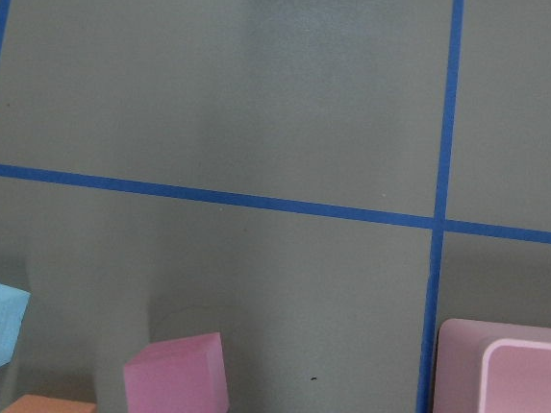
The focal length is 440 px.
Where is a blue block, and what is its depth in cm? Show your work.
Location: (7, 302)
Edges: (8, 286), (8, 361)
Apparent size = 361 − 286 = 75 px
Physical size ≈ 6.2 cm
Depth = focal length × physical size ÷ apparent size = 440 × 6.2 ÷ 75 = 36.4 cm
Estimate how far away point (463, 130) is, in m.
0.392
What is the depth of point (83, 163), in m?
0.383
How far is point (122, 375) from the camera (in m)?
0.369
